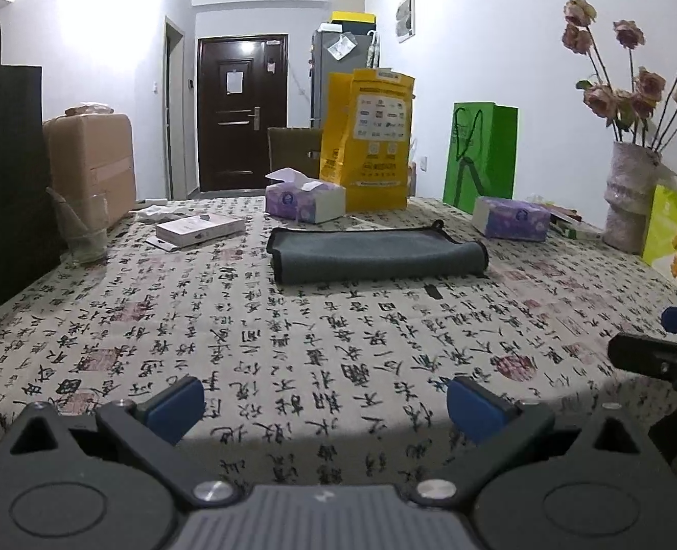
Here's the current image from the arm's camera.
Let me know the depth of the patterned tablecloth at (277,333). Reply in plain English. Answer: 13.9 inches.
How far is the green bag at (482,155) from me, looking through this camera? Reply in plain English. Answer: Approximately 31.6 inches.
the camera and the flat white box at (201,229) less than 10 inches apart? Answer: No
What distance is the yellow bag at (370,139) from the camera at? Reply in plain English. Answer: 29.2 inches.
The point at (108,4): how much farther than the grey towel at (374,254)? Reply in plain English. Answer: Estimated 60.7 inches.
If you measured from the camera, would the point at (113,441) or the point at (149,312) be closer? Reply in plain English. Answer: The point at (113,441) is the nearer one.
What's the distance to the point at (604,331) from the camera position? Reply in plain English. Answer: I'd say 14.3 inches.
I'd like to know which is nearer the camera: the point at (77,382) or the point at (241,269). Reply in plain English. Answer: The point at (77,382) is nearer.
